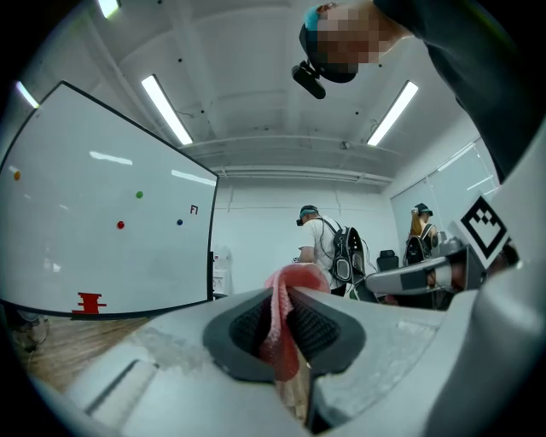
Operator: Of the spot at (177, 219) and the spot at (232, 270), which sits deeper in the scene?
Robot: spot at (232, 270)
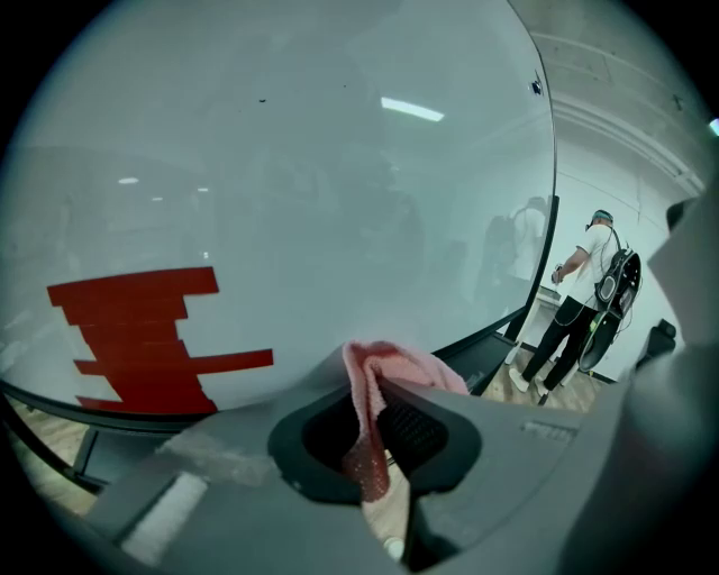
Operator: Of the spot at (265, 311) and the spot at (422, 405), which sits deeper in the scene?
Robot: spot at (265, 311)
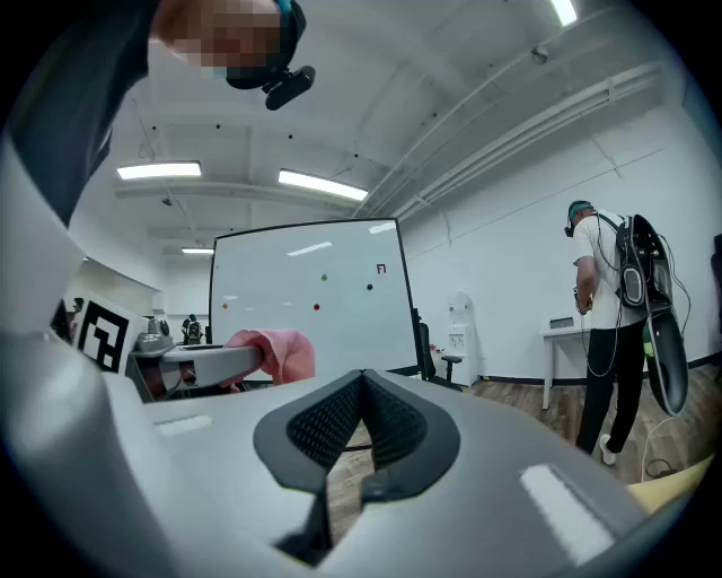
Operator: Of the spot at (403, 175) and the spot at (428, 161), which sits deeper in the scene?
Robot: spot at (403, 175)
